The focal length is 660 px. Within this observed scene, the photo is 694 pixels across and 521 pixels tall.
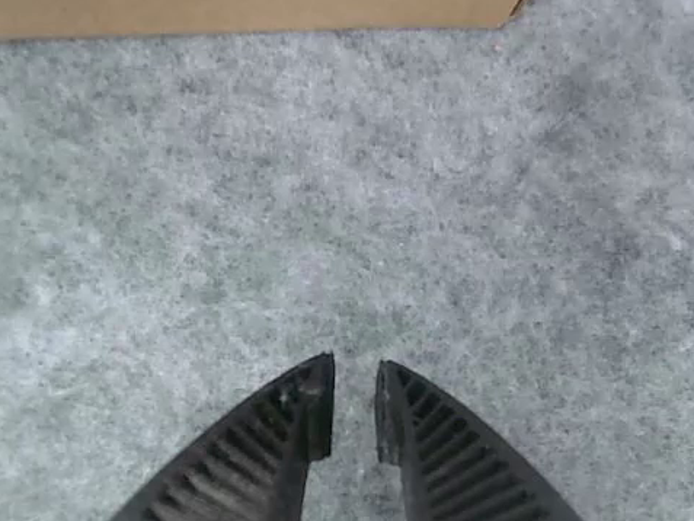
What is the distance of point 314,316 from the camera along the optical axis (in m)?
0.173

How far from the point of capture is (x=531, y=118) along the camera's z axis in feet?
0.598

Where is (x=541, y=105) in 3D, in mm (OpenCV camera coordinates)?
(54, -43, 183)

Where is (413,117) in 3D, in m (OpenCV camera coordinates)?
(0.018, -0.039, 0.181)

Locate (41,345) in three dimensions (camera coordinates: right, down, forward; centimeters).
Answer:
(-7.5, 2.1, 16.9)

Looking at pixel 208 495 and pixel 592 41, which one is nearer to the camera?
pixel 208 495

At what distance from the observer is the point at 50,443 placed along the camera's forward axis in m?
0.166

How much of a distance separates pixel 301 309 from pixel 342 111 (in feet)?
0.180

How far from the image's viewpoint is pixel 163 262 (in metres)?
0.173

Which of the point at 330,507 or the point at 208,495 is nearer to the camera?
the point at 208,495

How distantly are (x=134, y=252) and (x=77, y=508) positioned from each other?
0.064 m

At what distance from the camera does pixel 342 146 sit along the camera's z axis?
0.179 metres

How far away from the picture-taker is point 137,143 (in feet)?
0.582

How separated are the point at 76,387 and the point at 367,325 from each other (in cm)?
7.4

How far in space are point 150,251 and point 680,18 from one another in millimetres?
161

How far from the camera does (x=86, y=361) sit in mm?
169

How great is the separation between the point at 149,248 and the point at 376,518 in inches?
3.57

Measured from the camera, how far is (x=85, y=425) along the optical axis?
16.7 cm

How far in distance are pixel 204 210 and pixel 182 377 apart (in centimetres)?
4.3

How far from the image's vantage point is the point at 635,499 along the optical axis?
0.170 m

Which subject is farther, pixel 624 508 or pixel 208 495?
pixel 624 508
